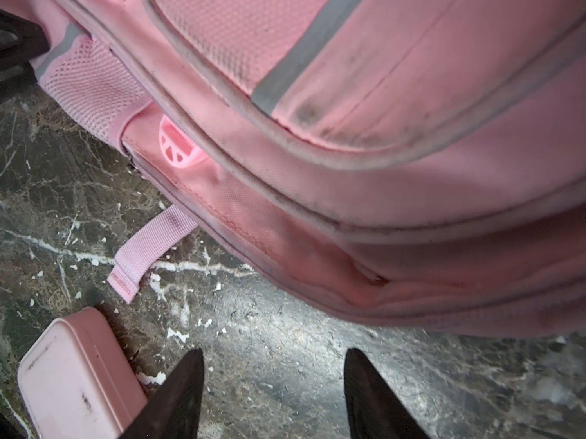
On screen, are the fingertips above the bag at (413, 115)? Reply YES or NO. NO
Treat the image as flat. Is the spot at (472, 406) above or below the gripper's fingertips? below
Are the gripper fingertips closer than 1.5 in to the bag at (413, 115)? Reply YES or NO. NO
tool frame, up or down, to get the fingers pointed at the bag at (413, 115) up
